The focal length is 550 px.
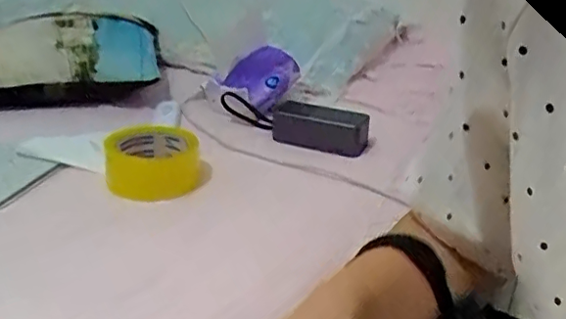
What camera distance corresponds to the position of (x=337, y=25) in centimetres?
102.7

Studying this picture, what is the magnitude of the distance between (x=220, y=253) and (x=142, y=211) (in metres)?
0.101

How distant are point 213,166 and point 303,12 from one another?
1.424 feet

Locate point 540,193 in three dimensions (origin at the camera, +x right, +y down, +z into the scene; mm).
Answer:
(117, 15, 253)

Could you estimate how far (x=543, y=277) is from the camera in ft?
0.859

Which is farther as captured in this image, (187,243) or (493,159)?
(187,243)

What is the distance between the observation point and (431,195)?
1.135 ft

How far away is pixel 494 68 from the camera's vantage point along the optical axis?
0.272m

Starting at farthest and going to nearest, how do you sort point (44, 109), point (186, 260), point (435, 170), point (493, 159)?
point (44, 109)
point (186, 260)
point (435, 170)
point (493, 159)

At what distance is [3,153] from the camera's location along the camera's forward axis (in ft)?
2.774

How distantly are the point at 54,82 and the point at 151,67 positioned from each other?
190 millimetres

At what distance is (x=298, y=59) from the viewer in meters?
0.926

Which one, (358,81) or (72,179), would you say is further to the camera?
(358,81)

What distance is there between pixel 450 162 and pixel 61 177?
19.02 inches

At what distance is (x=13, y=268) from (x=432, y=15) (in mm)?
881

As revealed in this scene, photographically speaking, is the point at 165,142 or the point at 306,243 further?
the point at 165,142

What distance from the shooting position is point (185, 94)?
0.959 m

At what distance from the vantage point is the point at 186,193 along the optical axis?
63.7 cm

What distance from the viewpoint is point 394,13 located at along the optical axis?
110.4 cm

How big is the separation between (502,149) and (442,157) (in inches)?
2.14

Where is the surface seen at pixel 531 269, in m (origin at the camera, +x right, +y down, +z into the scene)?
(0.122, 0.054, 0.271)

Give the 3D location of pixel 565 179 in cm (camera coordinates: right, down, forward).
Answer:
(12.2, 0.9, 23.8)

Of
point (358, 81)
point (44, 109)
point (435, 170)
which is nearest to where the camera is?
point (435, 170)
